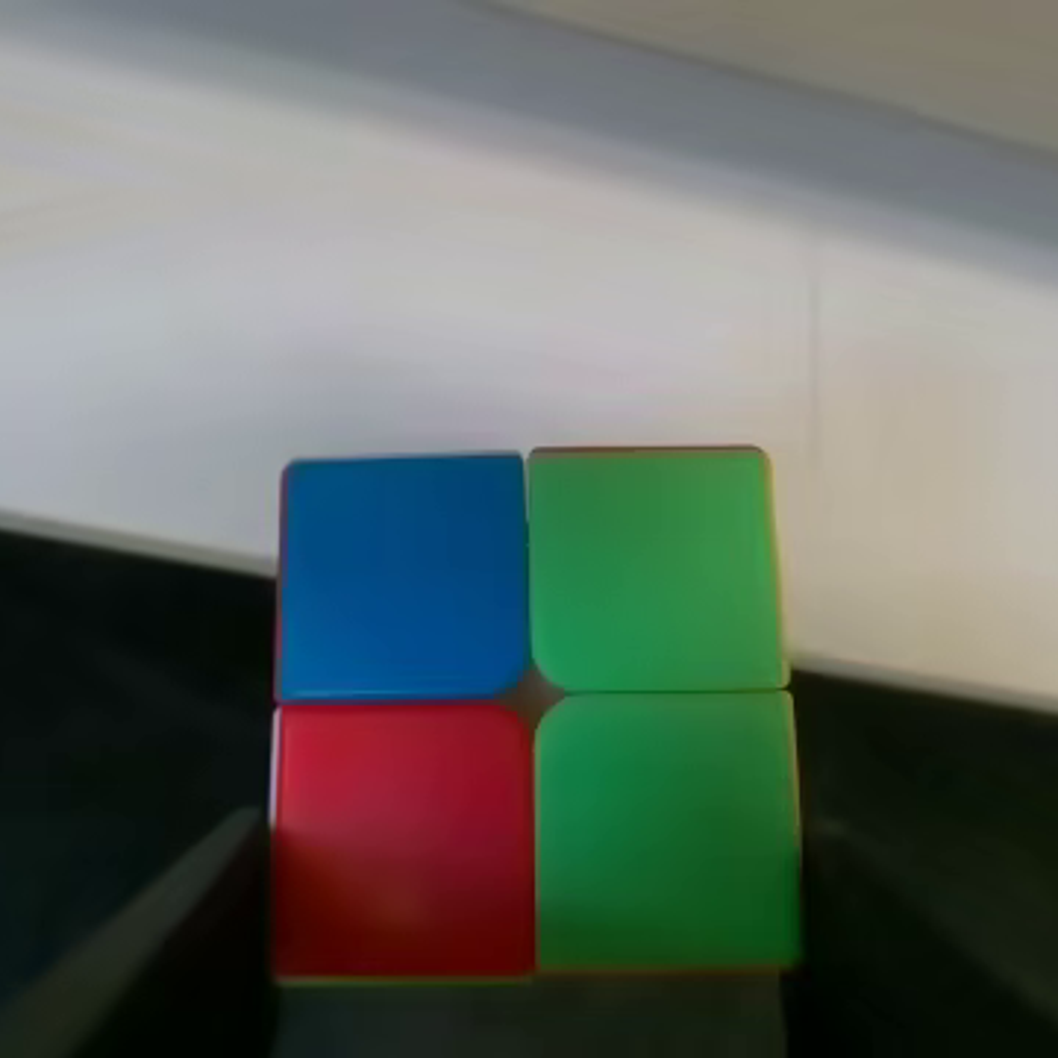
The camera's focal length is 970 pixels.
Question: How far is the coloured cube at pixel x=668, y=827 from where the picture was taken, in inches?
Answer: Depth: 3.4 inches.

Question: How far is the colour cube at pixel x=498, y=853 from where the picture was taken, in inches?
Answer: Depth: 3.4 inches.

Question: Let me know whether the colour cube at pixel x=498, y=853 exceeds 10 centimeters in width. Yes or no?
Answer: no

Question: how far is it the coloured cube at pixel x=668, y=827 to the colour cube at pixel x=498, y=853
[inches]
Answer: Around 0.6 inches, point to point.

